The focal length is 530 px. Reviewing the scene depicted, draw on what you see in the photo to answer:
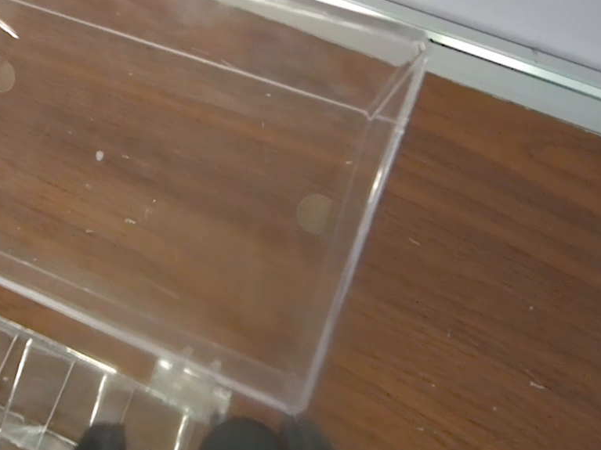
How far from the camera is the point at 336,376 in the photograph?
253 mm

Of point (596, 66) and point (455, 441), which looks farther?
point (596, 66)

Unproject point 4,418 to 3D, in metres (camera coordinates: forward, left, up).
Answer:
(0.220, 0.129, -0.080)

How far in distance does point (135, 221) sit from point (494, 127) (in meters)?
0.195

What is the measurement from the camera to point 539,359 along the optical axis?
275mm

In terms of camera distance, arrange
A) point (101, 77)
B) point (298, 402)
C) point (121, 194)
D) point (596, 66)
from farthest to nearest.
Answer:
1. point (596, 66)
2. point (101, 77)
3. point (121, 194)
4. point (298, 402)

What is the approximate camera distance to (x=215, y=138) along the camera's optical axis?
0.913 feet

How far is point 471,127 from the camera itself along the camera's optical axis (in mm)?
306

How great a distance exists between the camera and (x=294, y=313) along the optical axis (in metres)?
0.258

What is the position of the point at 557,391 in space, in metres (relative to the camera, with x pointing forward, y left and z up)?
(0.272, -0.106, -0.065)

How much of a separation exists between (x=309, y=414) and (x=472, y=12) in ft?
0.698

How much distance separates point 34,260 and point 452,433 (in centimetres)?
20.0

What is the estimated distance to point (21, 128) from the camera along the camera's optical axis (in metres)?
0.265

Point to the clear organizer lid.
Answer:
(91, 101)

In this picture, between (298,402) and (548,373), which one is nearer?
(298,402)

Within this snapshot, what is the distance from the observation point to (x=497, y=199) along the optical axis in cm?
29.6

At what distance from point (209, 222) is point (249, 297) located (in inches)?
1.54

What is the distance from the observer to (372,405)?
0.253 meters
